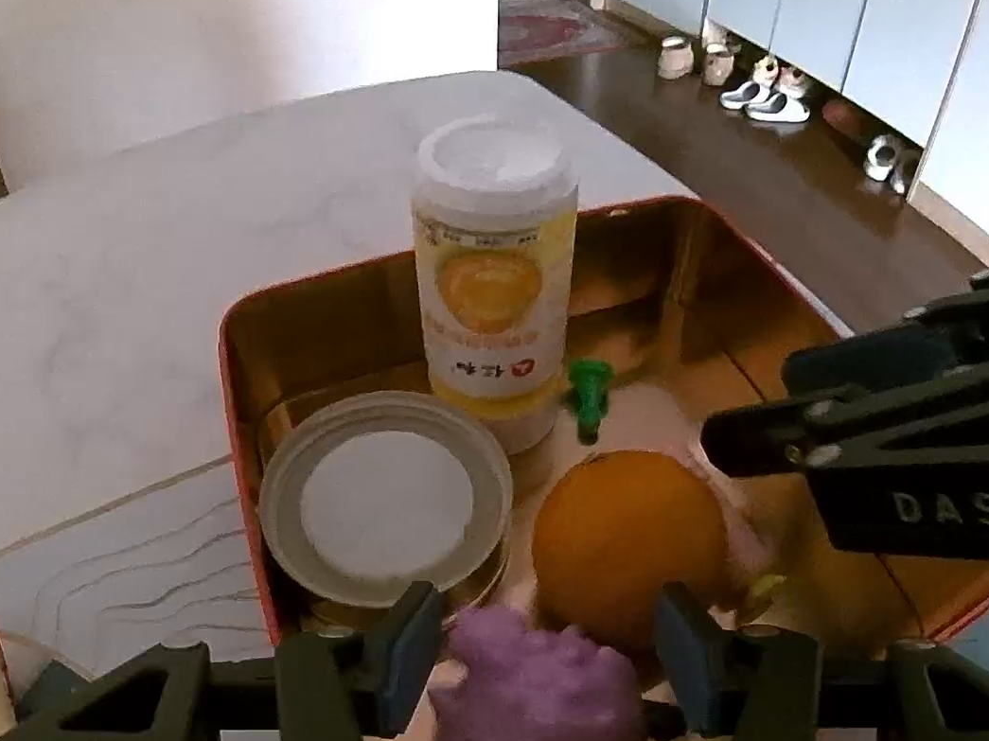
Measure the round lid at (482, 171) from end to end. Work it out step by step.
Actual size ≈ 4.0 cm
Opposite edges: (418, 169), (574, 176)
Apparent size = √((574 − 418)² + (176 − 169)²) = 156 px
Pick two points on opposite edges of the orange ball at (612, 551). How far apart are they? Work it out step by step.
Actual size ≈ 5.1 cm
Opposite edges: (533, 551), (727, 551)
Apparent size = 727 − 533 = 194 px
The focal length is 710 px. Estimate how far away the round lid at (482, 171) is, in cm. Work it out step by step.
Depth = focal length × actual size / apparent size = 710 × 4.0 / 156 = 18.2 cm
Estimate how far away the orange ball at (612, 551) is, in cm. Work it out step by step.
Depth = focal length × actual size / apparent size = 710 × 5.1 / 194 = 18.7 cm
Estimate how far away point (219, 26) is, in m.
0.871
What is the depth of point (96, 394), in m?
0.265
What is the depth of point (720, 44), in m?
2.187
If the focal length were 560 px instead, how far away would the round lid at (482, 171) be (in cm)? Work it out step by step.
Depth = focal length × actual size / apparent size = 560 × 4.0 / 156 = 14.4 cm
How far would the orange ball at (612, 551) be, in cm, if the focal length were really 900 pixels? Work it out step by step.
Depth = focal length × actual size / apparent size = 900 × 5.1 / 194 = 23.7 cm
